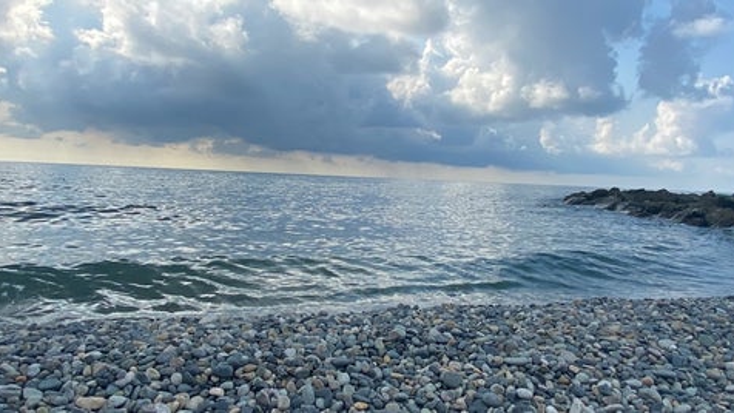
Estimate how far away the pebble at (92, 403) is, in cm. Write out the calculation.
Endpoints: (74, 402), (107, 402)
Real span ~ 27.2 cm
Apparent span = 107 - 74 = 33 px
Focal length ~ 590 px
Depth = focal length * real span / apparent span = 590 * 27.2 / 33 = 486.3 cm
